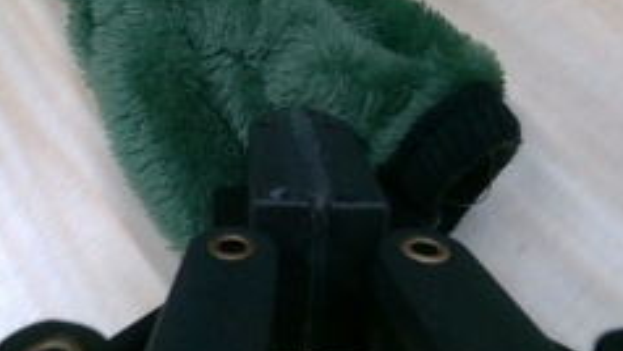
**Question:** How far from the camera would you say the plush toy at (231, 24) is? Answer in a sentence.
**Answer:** The distance from the camera to the plush toy at (231, 24) is 10.0 cm.

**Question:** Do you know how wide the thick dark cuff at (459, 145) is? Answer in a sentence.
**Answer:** For the thick dark cuff at (459, 145), the width is 1.4 cm.

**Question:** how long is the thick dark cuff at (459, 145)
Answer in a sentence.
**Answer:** Measured along its longest side, the thick dark cuff at (459, 145) is about 2.5 cm.

